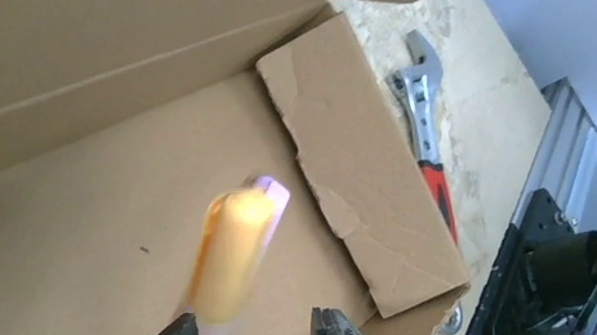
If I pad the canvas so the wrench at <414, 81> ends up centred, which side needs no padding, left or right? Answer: left
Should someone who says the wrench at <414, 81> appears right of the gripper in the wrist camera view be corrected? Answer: no
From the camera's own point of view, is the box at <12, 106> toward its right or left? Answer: left
